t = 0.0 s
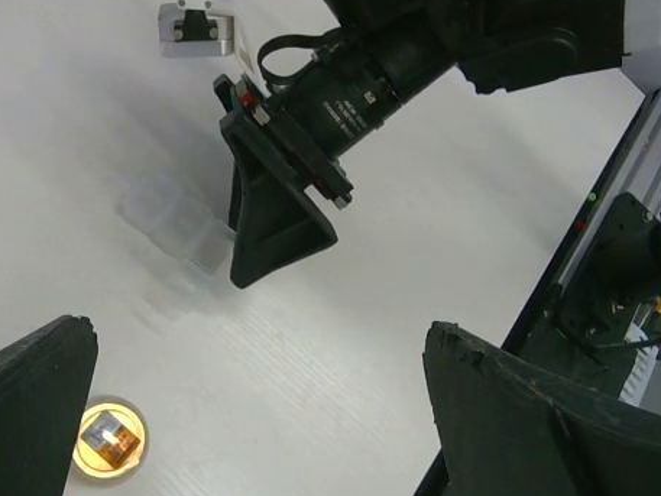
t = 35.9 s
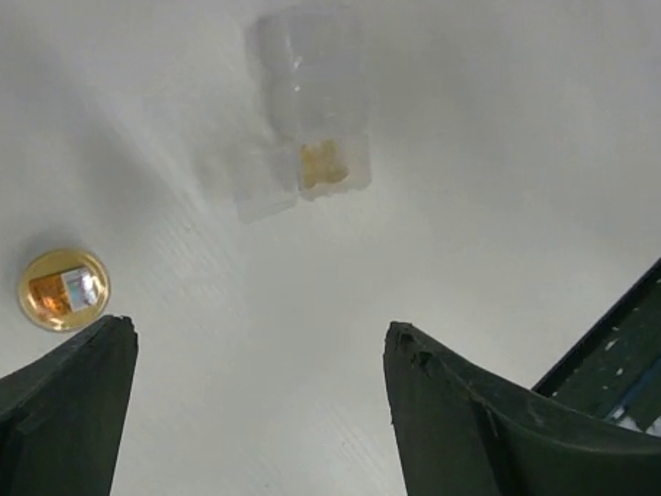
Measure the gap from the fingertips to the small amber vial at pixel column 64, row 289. About 0.127 m.
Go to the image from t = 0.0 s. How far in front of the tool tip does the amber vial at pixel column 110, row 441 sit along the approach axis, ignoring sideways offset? Approx. 0.031 m.
